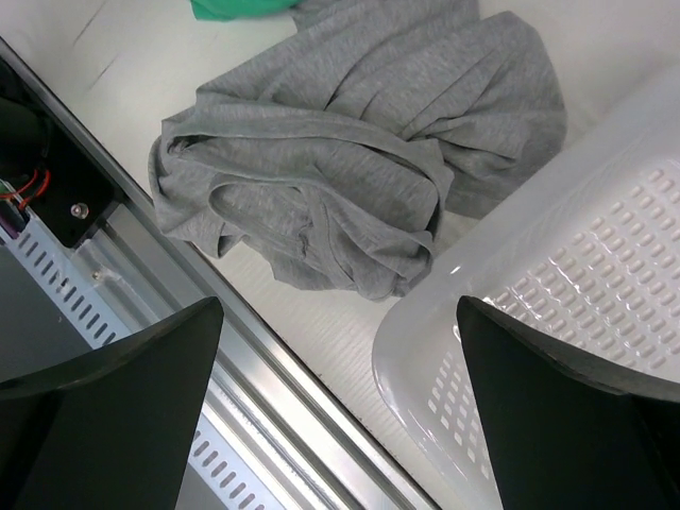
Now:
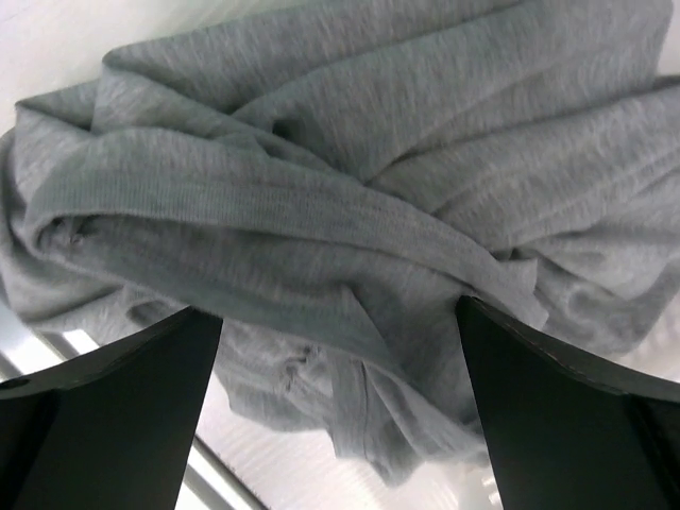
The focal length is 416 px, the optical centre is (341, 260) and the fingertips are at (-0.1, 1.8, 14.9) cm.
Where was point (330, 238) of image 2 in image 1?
[296, 135]
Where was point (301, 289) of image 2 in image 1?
[288, 167]
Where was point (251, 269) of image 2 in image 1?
[263, 162]
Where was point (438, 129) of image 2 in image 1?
[347, 74]
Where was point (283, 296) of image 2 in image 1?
[280, 172]
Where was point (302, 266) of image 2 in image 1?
[286, 154]
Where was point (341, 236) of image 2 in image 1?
[301, 133]
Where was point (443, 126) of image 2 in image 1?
[350, 72]
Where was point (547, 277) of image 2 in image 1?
[454, 154]
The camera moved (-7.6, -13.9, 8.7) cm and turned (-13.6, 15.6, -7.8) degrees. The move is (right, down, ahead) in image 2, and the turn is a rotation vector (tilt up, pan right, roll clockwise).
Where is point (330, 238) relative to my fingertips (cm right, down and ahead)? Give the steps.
In image 1: (296, 135)
Lens distortion: small
Without the rotation = (296, 135) rotated by (13.6, -15.6, 7.8) degrees = (191, -12)
Parallax in y = -12 - 238 = -250 px
Pixels from centre = -12 - 260 = -272 px
Depth = (focal length × move down - pixels from centre × move ahead) / parallax = (416 × (-13.9) - (-272) × 8.7) / (-250) = (-5782.4 - (-2366.4)) / (-250) = -3416 / (-250) = 13.7 cm
Right of the camera = (x - centre x) × depth / focal length = (330 - 341) × 13.7 / 416 = -0.4 cm
Down from the camera = (y - centre y) × depth / focal length = (238 - 260) × 13.7 / 416 = -0.7 cm
From the fingertips = (right, down, depth) - fingertips = (-0.4, -0.7, 13.7) - (-0.1, 1.8, 14.9) = (-0.3, -2.5, -1.2) cm
Between the fingers? no
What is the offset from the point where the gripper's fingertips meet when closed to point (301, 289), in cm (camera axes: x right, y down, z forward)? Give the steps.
In image 1: (288, 167)
Lens distortion: small
Without the rotation = (288, 167) rotated by (13.6, -15.6, 7.8) degrees = (178, 27)
Parallax in y = 27 - 289 = -262 px
Pixels from centre = 27 - 260 = -233 px
Depth = (focal length × move down - pixels from centre × move ahead) / parallax = (416 × (-13.9) - (-233) × 8.7) / (-262) = (-5782.4 - (-2027.1)) / (-262) = -3755.3 / (-262) = 14.3 cm
Right of the camera = (x - centre x) × depth / focal length = (301 - 341) × 14.3 / 416 = -1.4 cm
Down from the camera = (y - centre y) × depth / focal length = (289 - 260) × 14.3 / 416 = 1.0 cm
From the fingertips = (right, down, depth) - fingertips = (-1.4, 1.0, 14.3) - (-0.1, 1.8, 14.9) = (-1.3, -0.8, -0.6) cm
Between the fingers? yes
